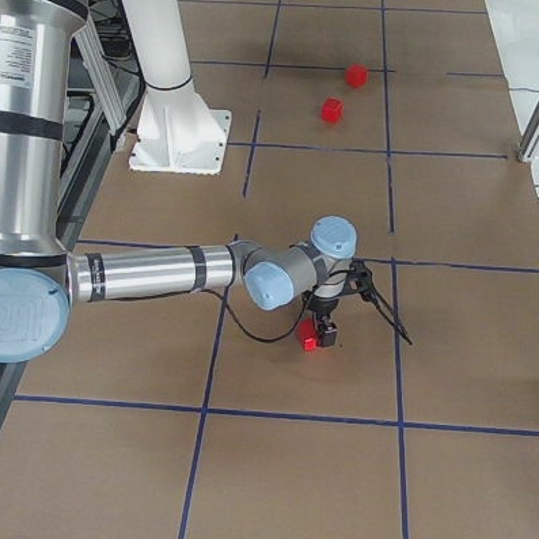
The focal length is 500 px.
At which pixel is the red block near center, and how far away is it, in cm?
(331, 109), 151.8 cm
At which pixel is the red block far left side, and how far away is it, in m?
(356, 73), 1.621 m
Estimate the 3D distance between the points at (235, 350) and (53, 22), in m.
0.719
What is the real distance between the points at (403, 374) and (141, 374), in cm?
55.8
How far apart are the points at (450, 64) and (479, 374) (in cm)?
113.8
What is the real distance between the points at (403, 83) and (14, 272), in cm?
142.9
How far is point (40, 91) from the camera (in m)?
0.560
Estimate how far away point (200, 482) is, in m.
0.944
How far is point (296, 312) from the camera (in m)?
1.149
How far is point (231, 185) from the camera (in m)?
1.386
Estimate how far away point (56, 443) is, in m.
0.986
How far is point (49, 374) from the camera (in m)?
1.070
